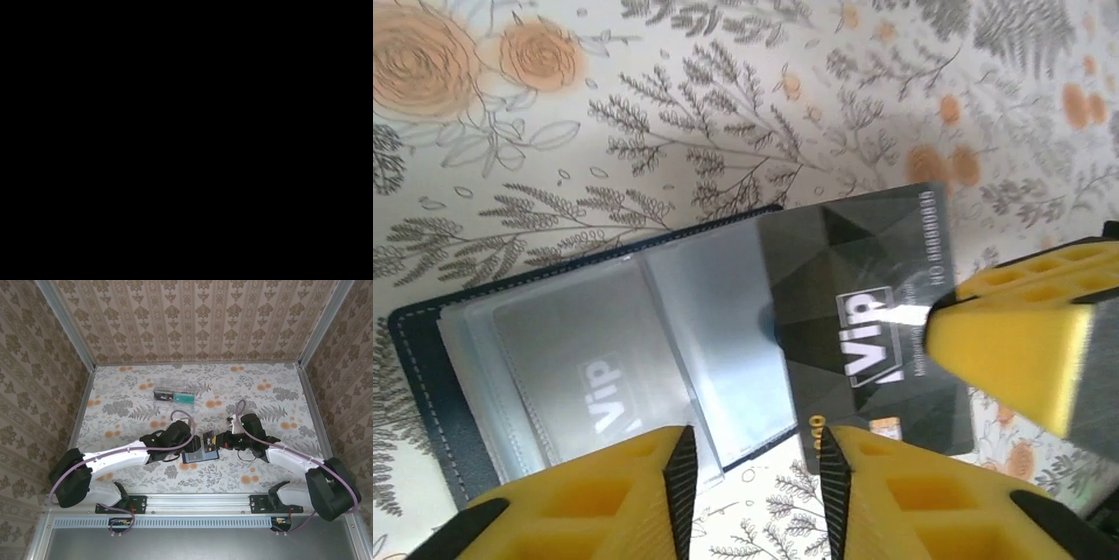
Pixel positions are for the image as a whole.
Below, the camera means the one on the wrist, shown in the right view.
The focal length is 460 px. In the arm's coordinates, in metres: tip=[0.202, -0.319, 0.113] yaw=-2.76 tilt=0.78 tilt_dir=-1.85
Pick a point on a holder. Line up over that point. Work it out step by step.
Holder: at (443, 385)
Going straight down, the gripper lands at: (633, 402)
Gap right in the image ≈ -0.060 m
Gap up in the image ≈ 0.008 m
Image right, in the arm's axes = (cos(yaw), sin(yaw)) = (cos(-2.76), sin(-2.76)) = (-0.928, -0.372)
Image up, in the arm's axes = (-sin(yaw), cos(yaw)) = (0.372, -0.928)
Move = gap right × image right + gap up × image up = -0.060 × (-0.928, -0.372) + 0.008 × (0.372, -0.928) = (0.059, 0.015) m
Goal = tip + move = (0.202, -0.319) + (0.059, 0.015) = (0.261, -0.304) m
Distance to move = √(0.059² + 0.015²) = 0.061 m
Already lined up (within 0.02 m)? 0.061 ≥ 0.02, so no
